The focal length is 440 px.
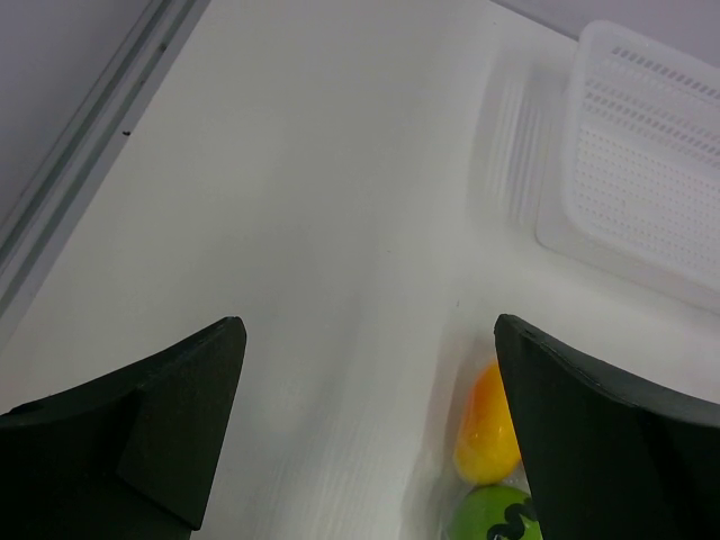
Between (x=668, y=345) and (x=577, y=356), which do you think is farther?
(x=668, y=345)

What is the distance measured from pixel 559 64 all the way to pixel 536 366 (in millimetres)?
585

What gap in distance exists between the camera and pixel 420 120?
1.613 feet

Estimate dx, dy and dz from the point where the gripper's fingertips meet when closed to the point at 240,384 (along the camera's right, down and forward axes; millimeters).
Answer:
(-106, 76, 217)

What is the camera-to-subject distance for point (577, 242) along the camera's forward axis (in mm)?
424

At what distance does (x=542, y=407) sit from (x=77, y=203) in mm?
414

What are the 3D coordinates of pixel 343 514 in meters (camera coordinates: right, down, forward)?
(-0.018, 0.198, 0.354)

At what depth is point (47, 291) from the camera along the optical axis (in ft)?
1.162

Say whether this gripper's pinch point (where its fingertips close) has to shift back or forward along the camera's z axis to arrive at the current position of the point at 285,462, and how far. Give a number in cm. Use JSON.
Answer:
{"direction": "forward", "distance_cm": 20.7}

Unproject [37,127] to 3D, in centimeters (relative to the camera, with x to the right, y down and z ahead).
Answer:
(-28.7, -12.5, 38.0)

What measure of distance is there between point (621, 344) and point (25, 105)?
0.604 metres

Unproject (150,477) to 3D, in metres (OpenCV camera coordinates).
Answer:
(-0.044, 0.042, 0.088)

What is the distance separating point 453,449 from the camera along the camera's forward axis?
1.275ft

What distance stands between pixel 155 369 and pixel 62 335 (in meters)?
0.318

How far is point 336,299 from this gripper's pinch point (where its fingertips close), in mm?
260

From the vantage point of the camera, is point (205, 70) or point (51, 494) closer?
point (51, 494)

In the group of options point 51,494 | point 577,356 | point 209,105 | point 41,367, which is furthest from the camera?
point 209,105

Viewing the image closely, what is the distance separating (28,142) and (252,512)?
364 millimetres

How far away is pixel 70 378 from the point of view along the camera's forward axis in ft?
1.113

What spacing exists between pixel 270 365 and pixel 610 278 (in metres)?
0.378

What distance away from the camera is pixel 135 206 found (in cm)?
39.1

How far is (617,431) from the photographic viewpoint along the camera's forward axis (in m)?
0.076

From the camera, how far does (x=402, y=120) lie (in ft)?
1.593

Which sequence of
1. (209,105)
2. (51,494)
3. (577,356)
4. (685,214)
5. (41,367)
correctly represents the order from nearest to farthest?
(51,494)
(577,356)
(41,367)
(209,105)
(685,214)

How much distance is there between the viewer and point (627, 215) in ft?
1.696

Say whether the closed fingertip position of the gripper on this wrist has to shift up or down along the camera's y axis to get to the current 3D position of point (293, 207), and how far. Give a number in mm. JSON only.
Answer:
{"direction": "up", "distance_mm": 80}

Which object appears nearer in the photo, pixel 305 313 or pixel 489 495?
pixel 489 495
